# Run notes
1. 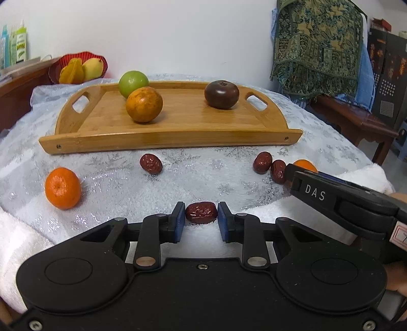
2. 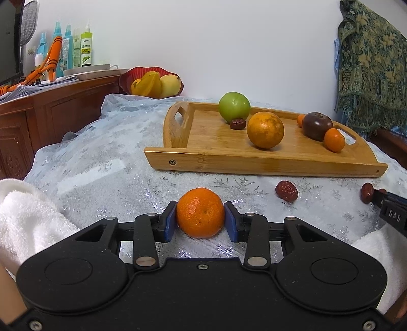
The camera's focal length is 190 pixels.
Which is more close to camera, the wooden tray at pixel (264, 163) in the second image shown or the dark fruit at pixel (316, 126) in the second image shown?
In the comparison between the wooden tray at pixel (264, 163) in the second image shown and the dark fruit at pixel (316, 126) in the second image shown, the closer to the camera is the wooden tray.
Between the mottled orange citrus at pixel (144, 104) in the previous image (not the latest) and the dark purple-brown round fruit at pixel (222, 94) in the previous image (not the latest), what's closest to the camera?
Looking at the mottled orange citrus at pixel (144, 104) in the previous image (not the latest) and the dark purple-brown round fruit at pixel (222, 94) in the previous image (not the latest), the camera sits closer to the mottled orange citrus.
